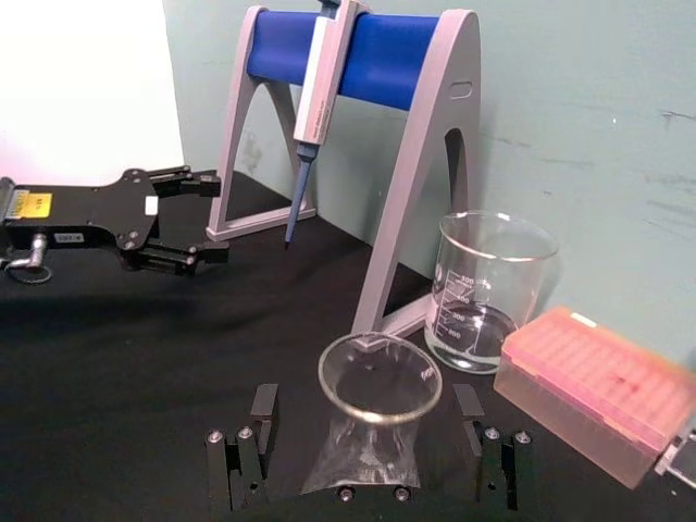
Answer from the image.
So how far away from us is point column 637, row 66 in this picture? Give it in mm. 296 mm
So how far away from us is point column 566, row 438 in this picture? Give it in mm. 311 mm
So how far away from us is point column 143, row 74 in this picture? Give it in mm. 918 mm
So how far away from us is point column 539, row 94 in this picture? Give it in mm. 353 mm
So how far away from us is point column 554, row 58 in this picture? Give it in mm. 336 mm
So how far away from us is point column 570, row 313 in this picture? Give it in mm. 363 mm
